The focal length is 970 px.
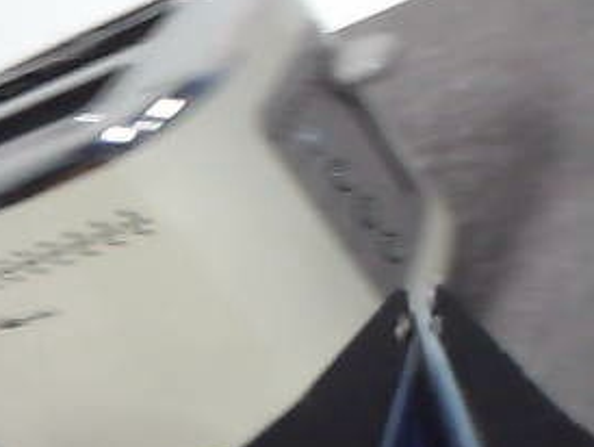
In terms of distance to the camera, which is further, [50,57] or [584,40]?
[584,40]

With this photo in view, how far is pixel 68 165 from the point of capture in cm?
36.4

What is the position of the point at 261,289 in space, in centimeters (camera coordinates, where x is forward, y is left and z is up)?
(38.5, 1.3, -2.5)

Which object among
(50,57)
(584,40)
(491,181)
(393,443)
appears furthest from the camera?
(584,40)

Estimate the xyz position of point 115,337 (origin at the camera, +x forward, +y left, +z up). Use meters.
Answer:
(0.416, 0.072, -0.045)

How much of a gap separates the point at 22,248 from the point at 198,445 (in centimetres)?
12.2

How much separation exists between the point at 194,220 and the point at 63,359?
0.346 ft

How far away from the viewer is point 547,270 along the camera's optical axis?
453 mm

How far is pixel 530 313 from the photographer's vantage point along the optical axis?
43.8 cm

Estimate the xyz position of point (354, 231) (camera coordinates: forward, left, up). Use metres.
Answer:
(0.406, -0.024, -0.003)

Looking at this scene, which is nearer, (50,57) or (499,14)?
(50,57)

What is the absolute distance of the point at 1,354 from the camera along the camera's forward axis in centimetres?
44.5

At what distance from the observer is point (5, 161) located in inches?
15.54

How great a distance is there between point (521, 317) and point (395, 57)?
0.351 m

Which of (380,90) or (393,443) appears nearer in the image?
(393,443)

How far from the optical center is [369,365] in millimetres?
106

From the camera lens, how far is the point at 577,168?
499 millimetres

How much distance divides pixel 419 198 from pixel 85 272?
15.4cm

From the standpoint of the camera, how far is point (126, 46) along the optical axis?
460 millimetres

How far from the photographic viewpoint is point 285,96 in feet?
1.274

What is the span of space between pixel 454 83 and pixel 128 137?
1.150ft

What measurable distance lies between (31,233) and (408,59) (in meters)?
0.406

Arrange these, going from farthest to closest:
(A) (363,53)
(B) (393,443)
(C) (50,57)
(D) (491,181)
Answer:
(D) (491,181), (C) (50,57), (A) (363,53), (B) (393,443)
